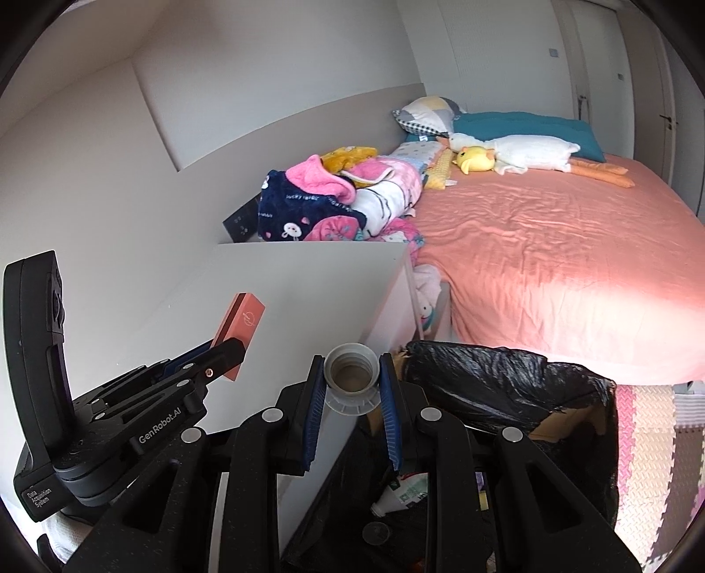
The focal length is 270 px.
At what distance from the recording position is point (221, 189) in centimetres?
60.6

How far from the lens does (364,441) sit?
0.315 m

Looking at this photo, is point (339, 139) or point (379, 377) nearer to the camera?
point (379, 377)

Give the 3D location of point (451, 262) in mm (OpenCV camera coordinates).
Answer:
(287, -104, 749)

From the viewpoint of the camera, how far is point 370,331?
30.7cm

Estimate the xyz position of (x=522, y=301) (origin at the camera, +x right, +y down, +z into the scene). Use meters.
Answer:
(0.484, 0.011, 0.663)

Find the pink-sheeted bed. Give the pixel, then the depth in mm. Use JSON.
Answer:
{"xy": [550, 264], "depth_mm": 637}

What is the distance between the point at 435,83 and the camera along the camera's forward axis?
1.939 meters

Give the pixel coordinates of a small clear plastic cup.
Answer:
(351, 373)

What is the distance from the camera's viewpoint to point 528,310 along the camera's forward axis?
665 millimetres

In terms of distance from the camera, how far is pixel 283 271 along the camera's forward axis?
425 mm

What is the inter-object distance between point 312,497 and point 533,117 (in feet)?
6.955

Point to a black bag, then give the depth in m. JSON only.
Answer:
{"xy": [506, 388], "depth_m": 0.315}

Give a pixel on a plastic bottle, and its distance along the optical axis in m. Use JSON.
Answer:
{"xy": [396, 498], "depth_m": 0.351}

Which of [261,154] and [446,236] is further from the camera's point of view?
[446,236]

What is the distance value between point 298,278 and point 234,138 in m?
0.521

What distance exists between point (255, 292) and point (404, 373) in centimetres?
25.8

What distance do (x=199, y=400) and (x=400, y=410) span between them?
0.084 meters

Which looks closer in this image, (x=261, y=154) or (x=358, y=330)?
(x=358, y=330)

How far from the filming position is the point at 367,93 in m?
1.156

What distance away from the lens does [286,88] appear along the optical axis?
2.331 feet
